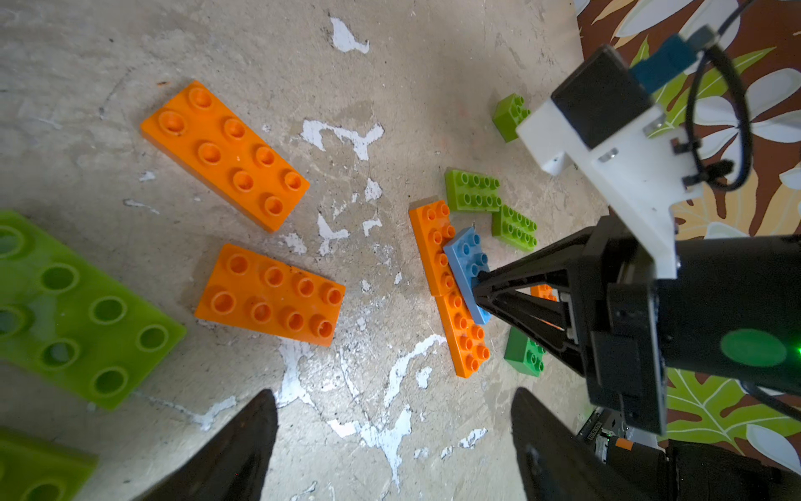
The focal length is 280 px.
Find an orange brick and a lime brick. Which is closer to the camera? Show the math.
Orange brick: at (193, 129), depth ≈ 12.0 cm
Lime brick: at (81, 332), depth ≈ 9.4 cm
Compare the depths: 9.4 < 12.0
Closer to the camera: lime brick
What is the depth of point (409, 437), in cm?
18.7
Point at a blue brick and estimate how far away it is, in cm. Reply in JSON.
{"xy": [465, 254], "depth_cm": 20.8}
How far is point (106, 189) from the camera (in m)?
0.11
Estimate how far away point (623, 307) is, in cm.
10.8
